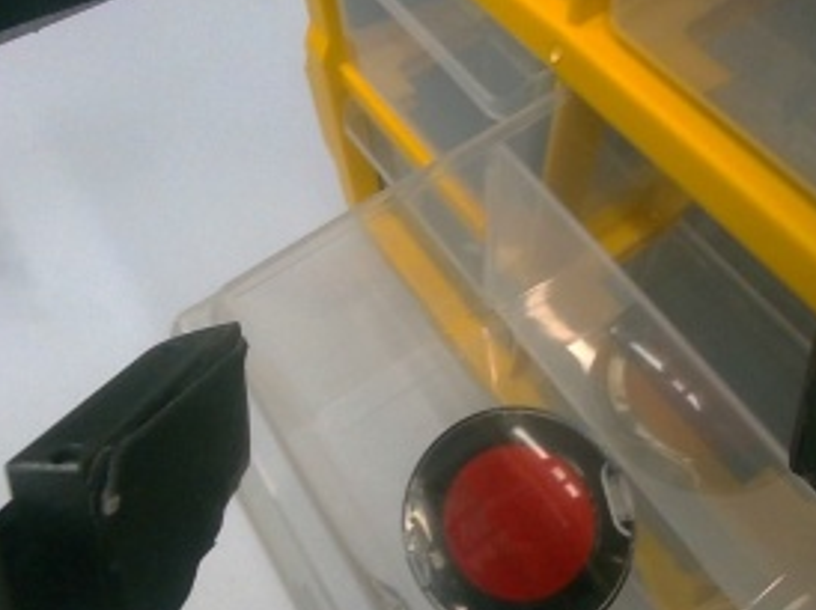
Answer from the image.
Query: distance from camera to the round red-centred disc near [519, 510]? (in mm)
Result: 171
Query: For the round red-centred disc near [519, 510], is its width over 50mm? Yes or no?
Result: no
